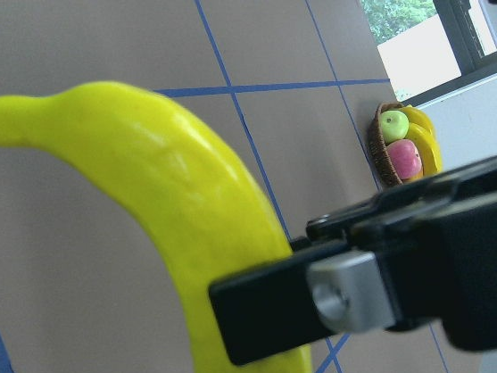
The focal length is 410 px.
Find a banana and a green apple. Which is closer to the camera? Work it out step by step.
Banana: at (159, 161), depth ≈ 11.0 cm
Green apple: at (394, 124), depth ≈ 89.5 cm
Compare the depths: 11.0 < 89.5
Answer: banana
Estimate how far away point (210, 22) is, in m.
0.577
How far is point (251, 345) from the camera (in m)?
0.099
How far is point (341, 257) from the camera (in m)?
0.092
